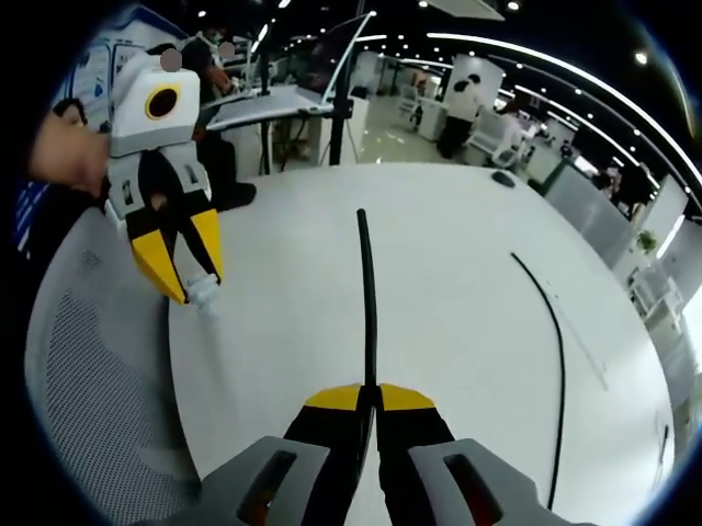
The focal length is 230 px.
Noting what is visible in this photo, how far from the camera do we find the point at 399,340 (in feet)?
0.817

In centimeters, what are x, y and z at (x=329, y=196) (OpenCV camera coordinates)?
(-6.0, -14.3, 42.1)

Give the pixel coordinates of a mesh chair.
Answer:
[89, 374]

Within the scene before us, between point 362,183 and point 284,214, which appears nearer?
point 284,214

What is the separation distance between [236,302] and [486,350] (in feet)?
1.027

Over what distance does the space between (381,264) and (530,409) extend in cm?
29.1

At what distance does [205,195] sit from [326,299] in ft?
0.581

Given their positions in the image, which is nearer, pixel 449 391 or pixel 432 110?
pixel 449 391

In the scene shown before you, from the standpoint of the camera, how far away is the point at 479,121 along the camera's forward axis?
2118mm

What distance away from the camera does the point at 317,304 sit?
0.265 metres

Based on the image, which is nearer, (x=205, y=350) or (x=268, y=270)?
(x=205, y=350)

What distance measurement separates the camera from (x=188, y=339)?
201 mm

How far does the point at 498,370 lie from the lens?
0.765ft

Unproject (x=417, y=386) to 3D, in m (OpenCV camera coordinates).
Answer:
(0.058, 0.118, 0.215)

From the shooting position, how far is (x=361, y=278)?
0.982ft

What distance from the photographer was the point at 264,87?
3.109ft

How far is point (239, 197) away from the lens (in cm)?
36.0

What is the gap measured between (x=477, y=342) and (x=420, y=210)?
0.906ft
